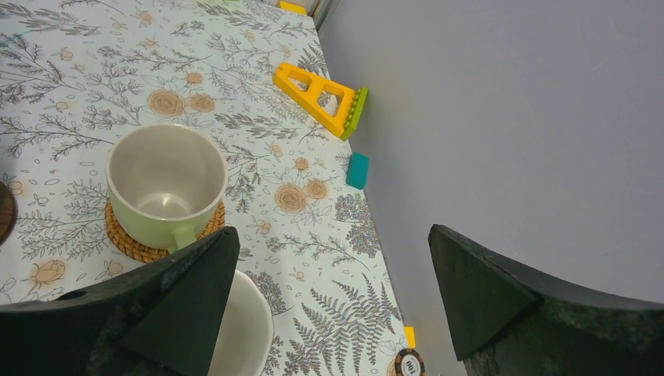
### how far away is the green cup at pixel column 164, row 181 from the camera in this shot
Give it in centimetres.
It's about 30.6 centimetres away.

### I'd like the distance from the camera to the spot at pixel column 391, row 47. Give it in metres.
It's 0.479 metres away.

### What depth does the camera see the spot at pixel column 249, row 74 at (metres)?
Estimated at 0.473 metres.

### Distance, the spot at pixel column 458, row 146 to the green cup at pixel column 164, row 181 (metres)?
It's about 0.311 metres.

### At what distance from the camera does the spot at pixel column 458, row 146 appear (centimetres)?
It's 39.0 centimetres away.

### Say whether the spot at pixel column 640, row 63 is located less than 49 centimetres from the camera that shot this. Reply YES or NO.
YES

